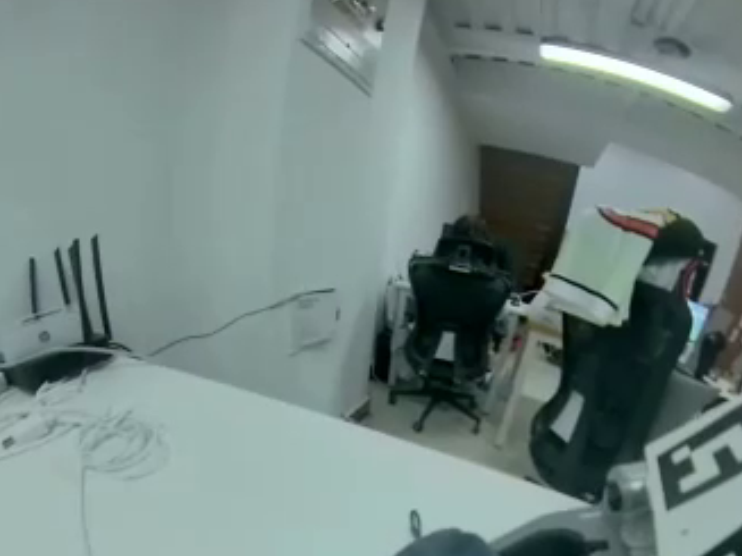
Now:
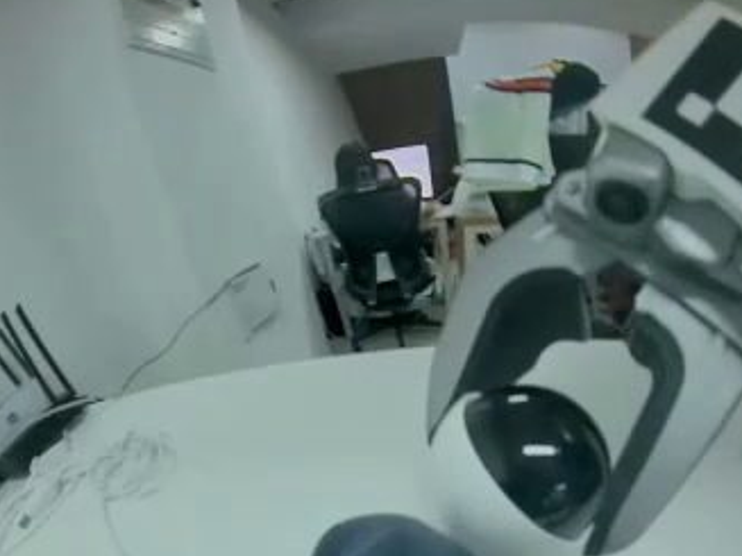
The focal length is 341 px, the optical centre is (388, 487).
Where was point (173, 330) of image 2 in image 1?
[230, 318]
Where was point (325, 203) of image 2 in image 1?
[417, 264]
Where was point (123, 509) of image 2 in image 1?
[96, 482]
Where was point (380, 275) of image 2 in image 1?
[439, 351]
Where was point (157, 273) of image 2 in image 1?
[238, 262]
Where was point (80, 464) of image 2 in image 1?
[82, 413]
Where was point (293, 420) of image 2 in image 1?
[278, 471]
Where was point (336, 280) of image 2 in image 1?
[399, 335]
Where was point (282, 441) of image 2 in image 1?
[259, 487]
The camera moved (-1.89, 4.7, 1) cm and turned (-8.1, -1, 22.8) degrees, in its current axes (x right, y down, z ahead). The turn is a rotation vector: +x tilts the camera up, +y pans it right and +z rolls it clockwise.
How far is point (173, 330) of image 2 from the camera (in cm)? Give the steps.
Same point in image 1: (230, 318)
Lens distortion: too large to triangulate
Depth by eye ≈ 80.9 cm
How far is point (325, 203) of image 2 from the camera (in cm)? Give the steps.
Same point in image 1: (417, 264)
Lens distortion: too large to triangulate
Depth by eye ≈ 129.2 cm
